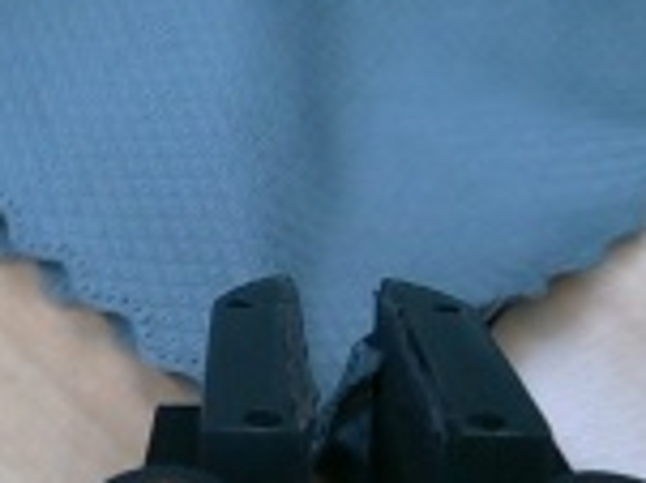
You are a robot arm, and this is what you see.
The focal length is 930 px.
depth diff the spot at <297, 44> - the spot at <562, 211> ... 0.02 meters.
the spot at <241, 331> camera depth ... 0.09 meters.
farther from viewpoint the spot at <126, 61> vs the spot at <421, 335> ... The spot at <126, 61>.
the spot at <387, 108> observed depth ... 0.14 meters.
